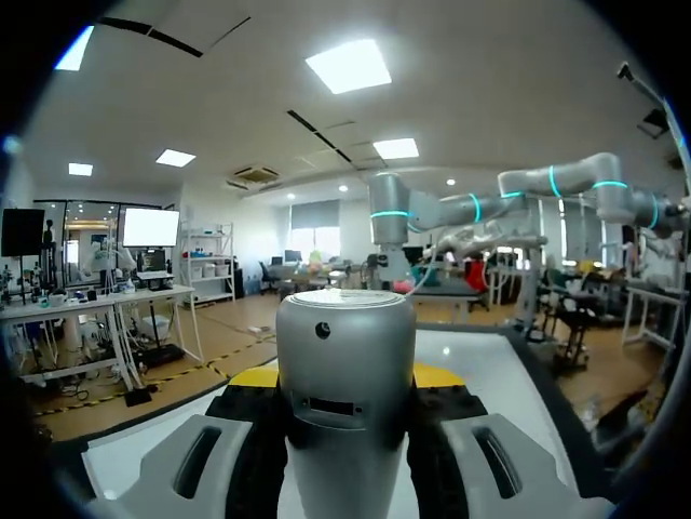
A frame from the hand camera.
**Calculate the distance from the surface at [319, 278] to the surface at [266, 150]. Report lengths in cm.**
222.2 cm

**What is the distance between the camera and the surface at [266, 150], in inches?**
118.8 in

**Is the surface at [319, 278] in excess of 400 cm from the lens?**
Nope

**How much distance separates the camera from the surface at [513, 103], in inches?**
58.0 in

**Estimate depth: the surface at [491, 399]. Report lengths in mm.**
307 mm

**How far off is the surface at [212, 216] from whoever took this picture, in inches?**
172.0 in

